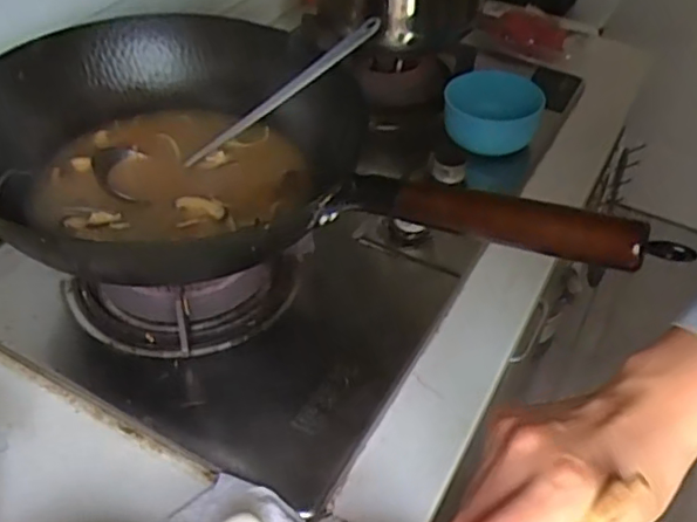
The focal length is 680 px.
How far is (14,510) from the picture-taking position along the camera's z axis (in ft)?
1.574

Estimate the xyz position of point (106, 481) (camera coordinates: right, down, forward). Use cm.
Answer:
(-17.8, 16.2, 50.0)

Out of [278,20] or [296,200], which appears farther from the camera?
[278,20]

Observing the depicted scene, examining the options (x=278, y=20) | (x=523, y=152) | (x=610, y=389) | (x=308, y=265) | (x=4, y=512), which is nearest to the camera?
(x=610, y=389)

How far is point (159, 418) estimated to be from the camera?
52.0 centimetres

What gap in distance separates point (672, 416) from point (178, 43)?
0.553 metres

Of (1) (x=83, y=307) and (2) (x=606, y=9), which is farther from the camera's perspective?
(2) (x=606, y=9)

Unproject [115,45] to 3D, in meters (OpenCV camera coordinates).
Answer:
(-0.228, -0.211, 0.664)

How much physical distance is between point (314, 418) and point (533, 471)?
0.262 m

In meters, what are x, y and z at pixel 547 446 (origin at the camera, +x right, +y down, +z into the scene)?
(0.084, 0.078, 0.287)

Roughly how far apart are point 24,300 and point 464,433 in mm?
391

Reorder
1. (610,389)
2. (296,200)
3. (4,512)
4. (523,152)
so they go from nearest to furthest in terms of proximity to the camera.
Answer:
(610,389) → (4,512) → (296,200) → (523,152)

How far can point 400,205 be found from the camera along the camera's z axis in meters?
0.447

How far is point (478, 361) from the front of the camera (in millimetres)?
589

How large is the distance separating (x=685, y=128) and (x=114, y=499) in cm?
148.5

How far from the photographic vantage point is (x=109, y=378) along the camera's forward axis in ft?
1.784

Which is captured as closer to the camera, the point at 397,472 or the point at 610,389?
the point at 610,389

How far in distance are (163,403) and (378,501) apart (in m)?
0.181

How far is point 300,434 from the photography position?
0.519m

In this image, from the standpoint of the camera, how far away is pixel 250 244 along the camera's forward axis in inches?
17.93

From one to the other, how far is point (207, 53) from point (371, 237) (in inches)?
9.42

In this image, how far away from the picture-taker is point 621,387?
33.7 cm

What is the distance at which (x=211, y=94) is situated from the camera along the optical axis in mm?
659
